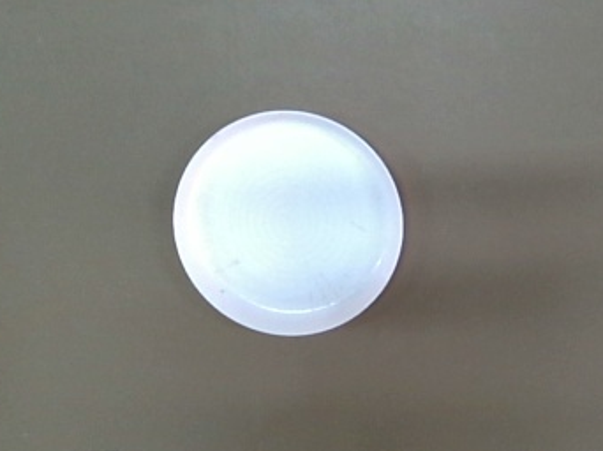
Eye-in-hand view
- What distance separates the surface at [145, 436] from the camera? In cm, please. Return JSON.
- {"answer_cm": 62.7}
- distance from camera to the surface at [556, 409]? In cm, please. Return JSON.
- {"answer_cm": 57.1}
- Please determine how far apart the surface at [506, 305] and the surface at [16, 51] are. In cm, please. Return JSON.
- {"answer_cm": 45.0}
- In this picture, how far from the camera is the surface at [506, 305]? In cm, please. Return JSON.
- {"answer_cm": 55.9}
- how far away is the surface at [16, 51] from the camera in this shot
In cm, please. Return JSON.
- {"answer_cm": 57.2}
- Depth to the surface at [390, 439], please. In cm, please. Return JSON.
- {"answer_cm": 59.7}
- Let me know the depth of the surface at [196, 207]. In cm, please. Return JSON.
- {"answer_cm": 57.0}
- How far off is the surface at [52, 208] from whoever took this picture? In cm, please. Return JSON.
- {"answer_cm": 59.5}
